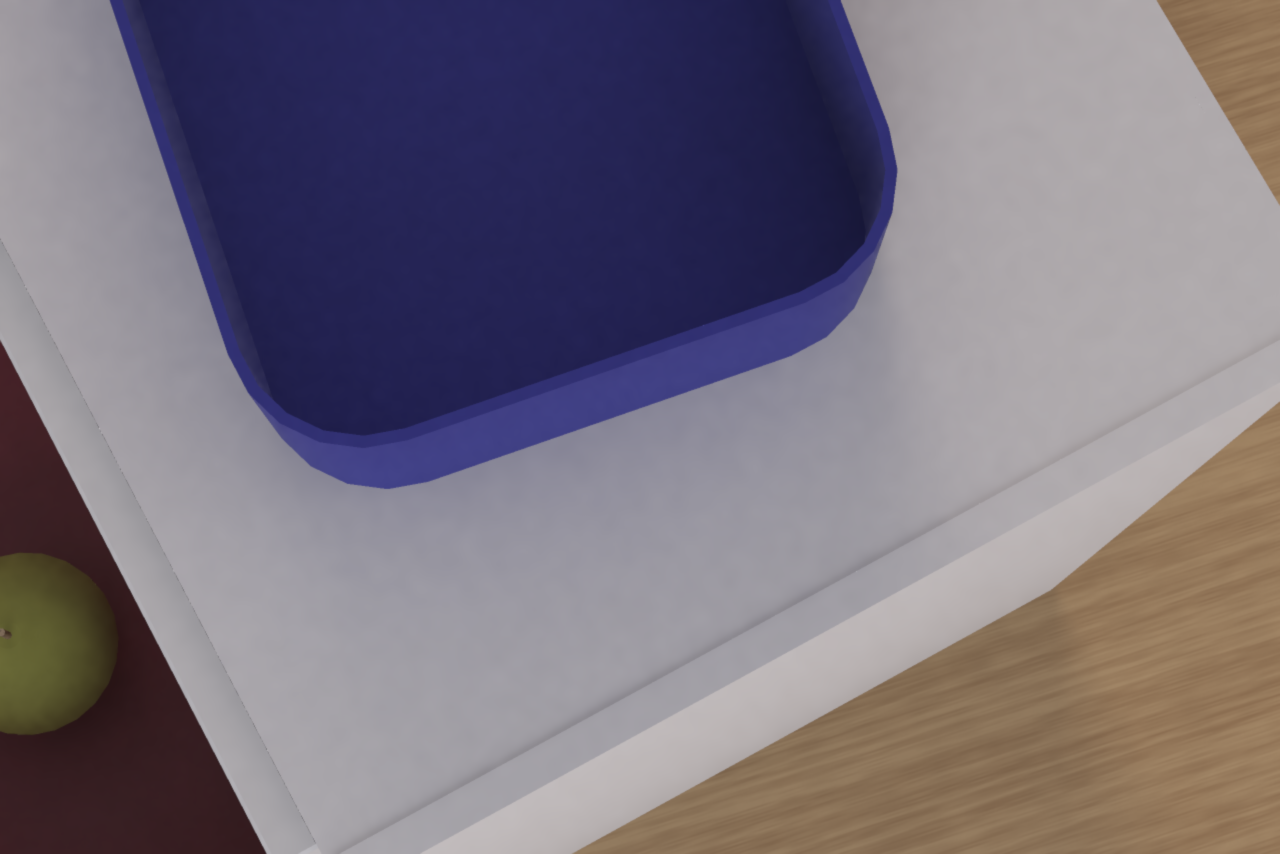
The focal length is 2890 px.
<question>depth of the surface at (96, 226)</question>
<answer>67.8 cm</answer>
<question>In the actual world, the surface at (359, 324) is how far from the surface at (96, 226)?</question>
<answer>6.7 cm</answer>
<question>Out of the surface at (1051, 576) and the surface at (359, 324), which is closer in?</question>
<answer>the surface at (359, 324)</answer>
<question>Tell me how far into the scene the surface at (12, 574) sits, measured from the camera.</question>
<answer>93.8 cm</answer>
<question>Which of the surface at (831, 707) and the surface at (911, 396) is the camera farther from?</question>
<answer>the surface at (831, 707)</answer>
<question>Range to the surface at (591, 840)?</question>
<answer>112.0 cm</answer>
<question>How far from the surface at (12, 574) is the surface at (911, 396)?</question>
<answer>38.1 cm</answer>
